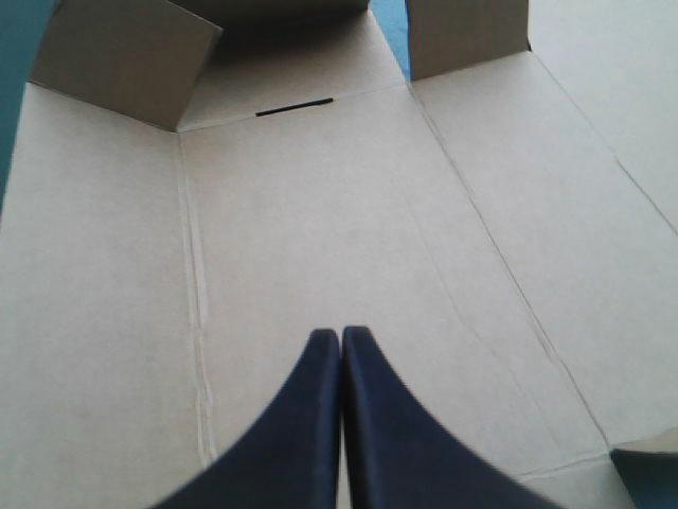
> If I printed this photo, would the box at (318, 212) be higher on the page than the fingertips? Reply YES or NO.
YES
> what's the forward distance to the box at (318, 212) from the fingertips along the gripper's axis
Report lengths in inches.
8.8 in
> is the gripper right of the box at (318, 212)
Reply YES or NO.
YES
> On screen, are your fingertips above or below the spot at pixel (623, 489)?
above
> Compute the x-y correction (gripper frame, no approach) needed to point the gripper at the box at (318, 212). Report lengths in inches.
0.4 in left, 1.6 in down
